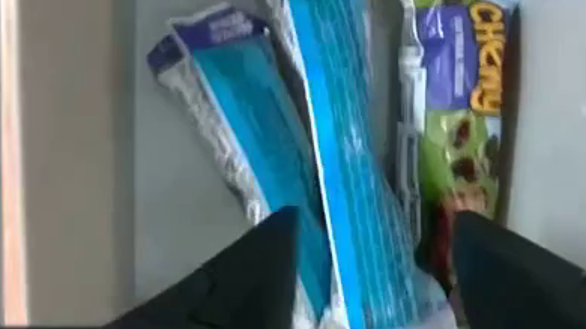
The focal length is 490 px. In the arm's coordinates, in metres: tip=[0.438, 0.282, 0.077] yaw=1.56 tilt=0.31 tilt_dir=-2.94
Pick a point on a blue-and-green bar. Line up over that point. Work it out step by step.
Blue-and-green bar: at (466, 87)
Spot straight below the gripper: (385, 220)
Offset right in the image ≈ 0.022 m
Offset up in the image ≈ 0.035 m
Image right, in the arm's axes = (cos(yaw), sin(yaw)) = (cos(1.56), sin(1.56)) = (0.011, 1.000)
Image up, in the arm's axes = (-sin(yaw), cos(yaw)) = (-1.000, 0.011)
Move = offset right × image right + offset up × image up = 0.022 × (0.011, 1.000) + 0.035 × (-1.000, 0.011) = (-0.035, 0.022) m
Target = tip + move = (0.438, 0.282) + (-0.035, 0.022) = (0.403, 0.304) m
Distance to move = √((-0.035)² + 0.022²) = 0.041 m
Lined up before the move (within 0.02 m)? 0.041 ≥ 0.02, so no
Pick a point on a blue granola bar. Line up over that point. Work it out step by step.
Blue granola bar: at (338, 161)
Spot straight below the gripper: (385, 220)
Offset right in the image ≈ -0.012 m
Offset up in the image ≈ 0.016 m
Image right, in the arm's axes = (cos(yaw), sin(yaw)) = (cos(1.56), sin(1.56)) = (0.011, 1.000)
Image up, in the arm's axes = (-sin(yaw), cos(yaw)) = (-1.000, 0.011)
Move = offset right × image right + offset up × image up = -0.012 × (0.011, 1.000) + 0.016 × (-1.000, 0.011) = (-0.016, -0.012) m
Target = tip + move = (0.438, 0.282) + (-0.016, -0.012) = (0.422, 0.270) m
Distance to move = √((-0.016)² + (-0.012)²) = 0.02000 m
Lined up before the move (within 0.02 m)? 0.02000 ≥ 0.02, so no
